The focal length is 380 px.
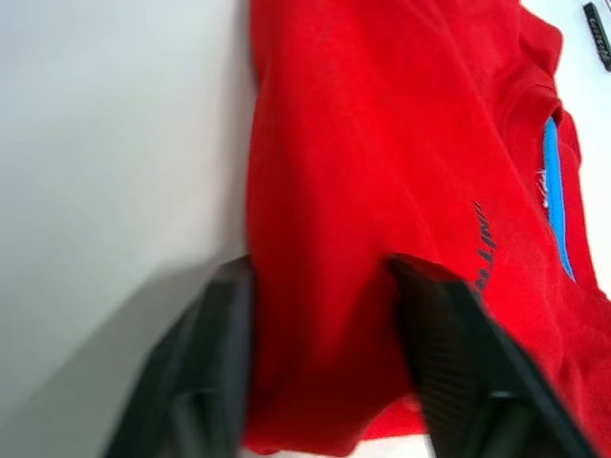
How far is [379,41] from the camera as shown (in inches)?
5.53

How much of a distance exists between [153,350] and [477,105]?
0.16 m

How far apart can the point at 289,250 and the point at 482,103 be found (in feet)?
0.43

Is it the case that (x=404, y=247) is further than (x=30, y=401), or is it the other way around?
(x=404, y=247)

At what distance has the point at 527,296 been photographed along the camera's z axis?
0.492 feet

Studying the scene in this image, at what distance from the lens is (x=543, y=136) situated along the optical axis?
0.743 feet

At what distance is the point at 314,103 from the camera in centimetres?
9.5

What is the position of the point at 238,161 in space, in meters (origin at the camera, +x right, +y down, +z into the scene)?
(-0.019, -0.018, 0.106)

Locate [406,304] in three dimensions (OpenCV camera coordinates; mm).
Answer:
(22, 17, 83)

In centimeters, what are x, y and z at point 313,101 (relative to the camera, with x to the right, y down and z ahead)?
(0.2, -3.2, 9.5)

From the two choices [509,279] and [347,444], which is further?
[509,279]

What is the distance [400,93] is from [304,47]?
0.06 m

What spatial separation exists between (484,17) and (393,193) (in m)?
0.17

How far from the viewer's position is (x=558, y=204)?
0.21 meters

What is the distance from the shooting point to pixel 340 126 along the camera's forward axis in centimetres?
9.8

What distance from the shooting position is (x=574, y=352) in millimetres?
184

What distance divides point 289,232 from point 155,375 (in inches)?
1.66

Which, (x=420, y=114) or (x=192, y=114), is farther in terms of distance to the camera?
(x=420, y=114)

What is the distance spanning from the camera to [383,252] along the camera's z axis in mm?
95

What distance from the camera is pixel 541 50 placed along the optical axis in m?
0.24

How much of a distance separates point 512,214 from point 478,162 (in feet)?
0.09

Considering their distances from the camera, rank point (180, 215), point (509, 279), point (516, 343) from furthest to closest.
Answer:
1. point (509, 279)
2. point (180, 215)
3. point (516, 343)

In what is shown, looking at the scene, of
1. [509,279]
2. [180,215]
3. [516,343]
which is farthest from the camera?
[509,279]
